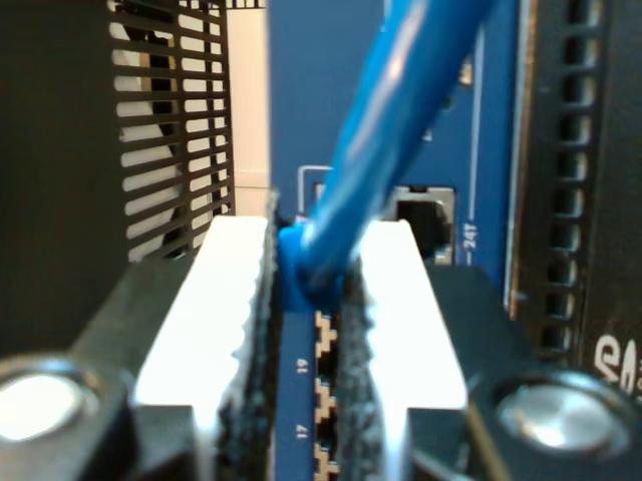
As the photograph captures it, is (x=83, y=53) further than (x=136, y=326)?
Yes

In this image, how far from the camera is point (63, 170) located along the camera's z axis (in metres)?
0.294

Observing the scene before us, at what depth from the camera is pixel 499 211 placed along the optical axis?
10.9cm

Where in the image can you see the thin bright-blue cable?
(391,131)

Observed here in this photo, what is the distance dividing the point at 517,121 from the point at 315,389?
63 millimetres

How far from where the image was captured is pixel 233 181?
52.7 centimetres

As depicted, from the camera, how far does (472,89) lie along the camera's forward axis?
0.346ft

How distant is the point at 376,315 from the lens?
3.12 inches

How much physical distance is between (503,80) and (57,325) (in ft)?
0.843

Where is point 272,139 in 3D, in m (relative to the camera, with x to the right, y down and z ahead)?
(-0.010, -0.018, 0.113)

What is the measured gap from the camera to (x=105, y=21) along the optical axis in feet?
1.060

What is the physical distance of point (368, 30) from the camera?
0.106 metres

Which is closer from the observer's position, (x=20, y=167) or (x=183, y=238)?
(x=20, y=167)

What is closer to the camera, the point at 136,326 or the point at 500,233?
the point at 136,326

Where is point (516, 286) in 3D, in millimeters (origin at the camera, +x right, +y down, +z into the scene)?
(32, 8, 106)

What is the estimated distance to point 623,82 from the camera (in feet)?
0.307

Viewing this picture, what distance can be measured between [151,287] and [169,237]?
332mm

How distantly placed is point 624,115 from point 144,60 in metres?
0.325
